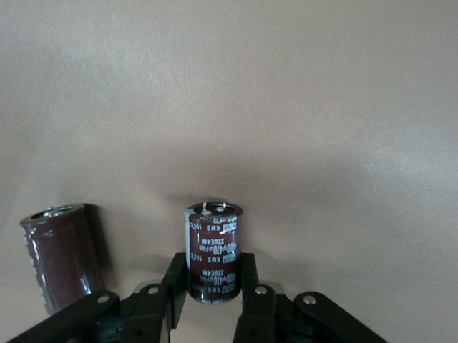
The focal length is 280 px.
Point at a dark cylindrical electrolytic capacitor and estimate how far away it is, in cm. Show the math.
Pixel: (213, 250)
Endpoints: (213, 202), (213, 303)
Span in the image = 303 - 202 = 101 px
Physical span: about 5.1 cm
Depth = focal length * physical span / span in the image = 280 * 5.1 / 101 = 14.1 cm
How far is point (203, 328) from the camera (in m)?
0.174
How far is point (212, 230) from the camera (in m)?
0.132
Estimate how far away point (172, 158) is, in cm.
15.5
